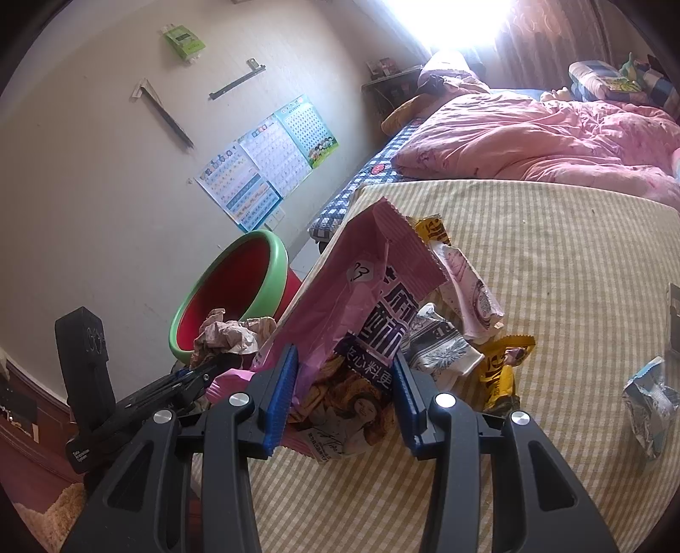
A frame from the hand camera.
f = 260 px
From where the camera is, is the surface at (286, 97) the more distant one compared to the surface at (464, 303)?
yes
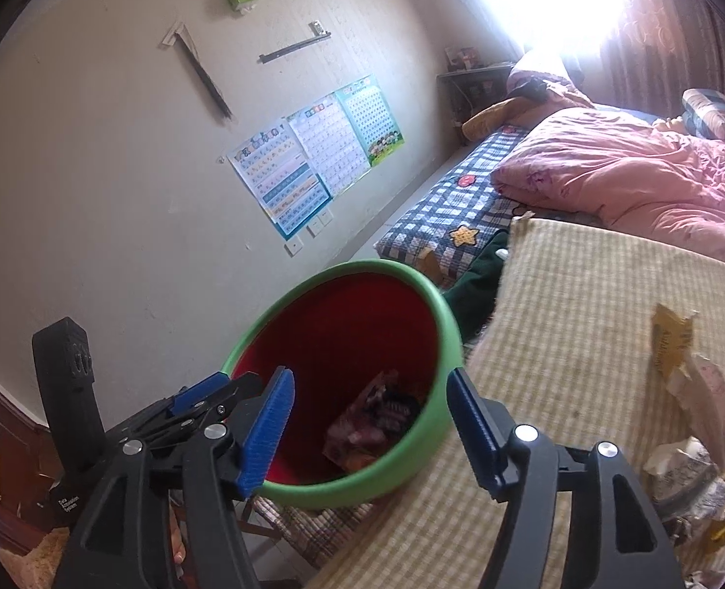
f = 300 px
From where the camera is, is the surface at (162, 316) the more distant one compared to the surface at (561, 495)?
yes
